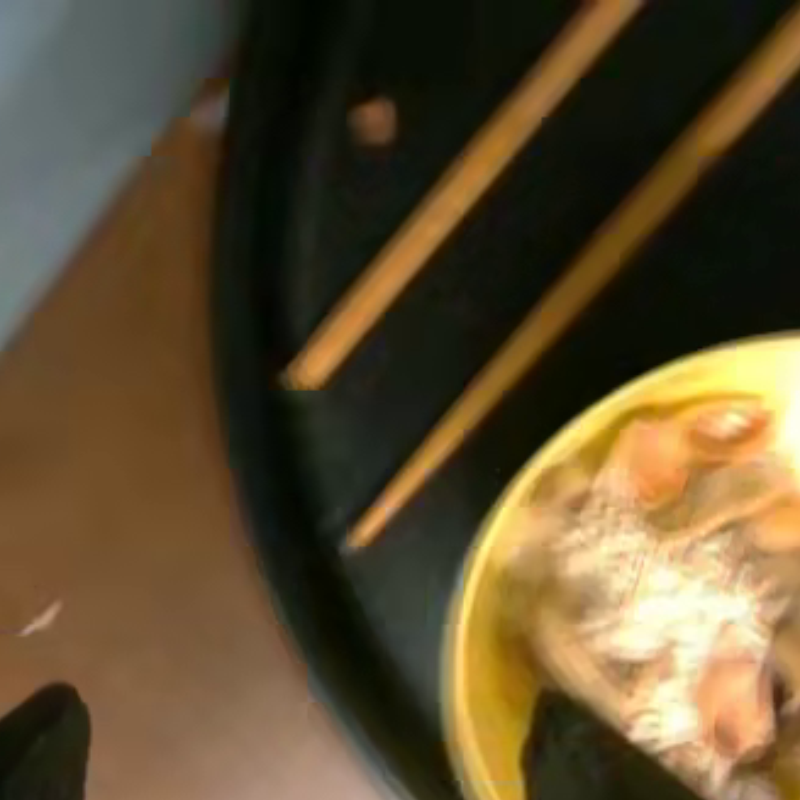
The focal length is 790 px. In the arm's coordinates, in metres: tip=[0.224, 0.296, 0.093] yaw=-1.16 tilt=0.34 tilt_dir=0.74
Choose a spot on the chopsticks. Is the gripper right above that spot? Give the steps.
Chopsticks: pixel (469, 181)
Where the gripper would land: (349, 538)
Offset right in the picture ≈ 0.026 m
Offset up in the picture ≈ 0.083 m
Picture right, in the arm's axes = (cos(yaw), sin(yaw)) = (cos(-1.16), sin(-1.16)) = (0.399, -0.917)
Picture up, in the arm's axes = (-sin(yaw), cos(yaw)) = (0.917, 0.399)
Move = offset right × picture right + offset up × picture up = 0.026 × (0.399, -0.917) + 0.083 × (0.917, 0.399) = (0.086, 0.009) m
Goal = tip + move = (0.224, 0.296) + (0.086, 0.009) = (0.310, 0.305) m
Distance to move = √(0.086² + 0.009²) = 0.086 m
Lined up (within 0.02 m)? 0.086 ≥ 0.02, so no
